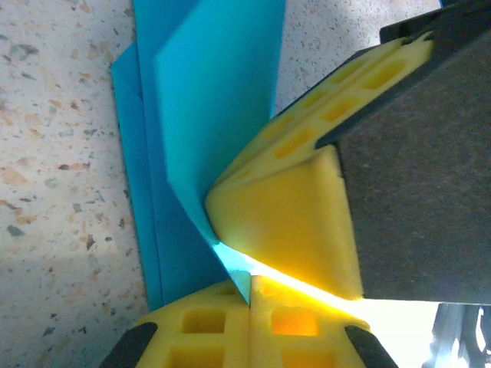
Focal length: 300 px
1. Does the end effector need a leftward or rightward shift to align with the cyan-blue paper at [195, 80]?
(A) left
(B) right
A
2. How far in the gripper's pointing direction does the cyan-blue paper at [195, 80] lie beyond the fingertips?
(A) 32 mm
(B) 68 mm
A
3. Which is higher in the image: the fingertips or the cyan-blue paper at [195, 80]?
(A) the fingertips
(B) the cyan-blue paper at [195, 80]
B
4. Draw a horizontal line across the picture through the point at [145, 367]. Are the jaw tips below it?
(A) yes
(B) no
B
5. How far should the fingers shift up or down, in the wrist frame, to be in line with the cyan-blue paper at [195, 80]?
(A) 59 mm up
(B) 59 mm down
A
